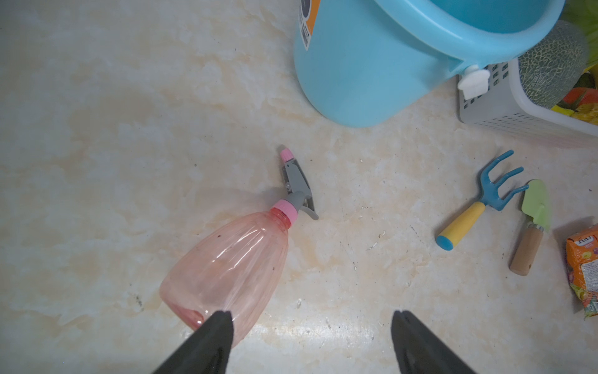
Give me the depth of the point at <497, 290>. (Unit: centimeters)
34.3 cm
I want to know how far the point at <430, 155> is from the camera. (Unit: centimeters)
33.6 cm
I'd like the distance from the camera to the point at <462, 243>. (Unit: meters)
0.335 m
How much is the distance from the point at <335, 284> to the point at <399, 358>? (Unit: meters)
0.193 m
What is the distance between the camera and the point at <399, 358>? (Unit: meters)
0.085 m
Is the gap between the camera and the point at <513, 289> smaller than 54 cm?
yes
